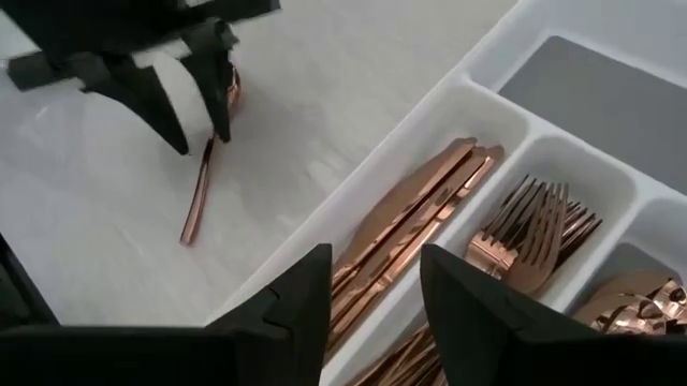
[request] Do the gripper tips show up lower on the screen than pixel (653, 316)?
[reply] no
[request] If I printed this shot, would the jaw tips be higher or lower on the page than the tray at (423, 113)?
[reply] lower
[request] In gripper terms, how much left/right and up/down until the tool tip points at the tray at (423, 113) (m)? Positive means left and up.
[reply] -0.037, 0.028
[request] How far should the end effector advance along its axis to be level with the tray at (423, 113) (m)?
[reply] 0.116
